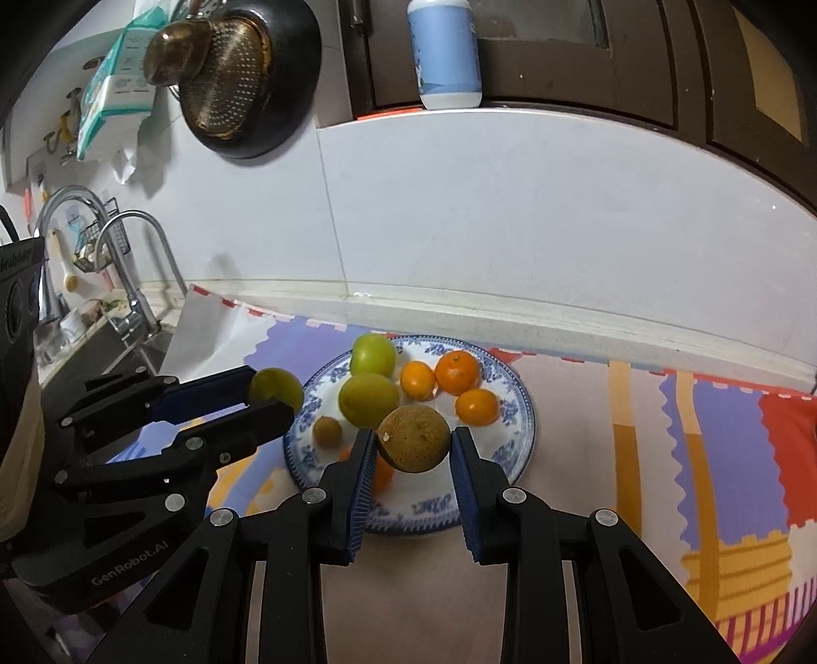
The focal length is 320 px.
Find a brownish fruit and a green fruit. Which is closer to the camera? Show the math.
Brownish fruit: at (415, 436), depth ≈ 10.7 cm
Green fruit: at (367, 397), depth ≈ 24.7 cm
Compare the depths: 10.7 < 24.7
Answer: brownish fruit
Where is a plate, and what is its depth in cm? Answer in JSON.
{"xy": [418, 503], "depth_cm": 20.6}
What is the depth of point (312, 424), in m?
0.27
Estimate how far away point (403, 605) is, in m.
0.15
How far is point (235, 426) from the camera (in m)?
0.11
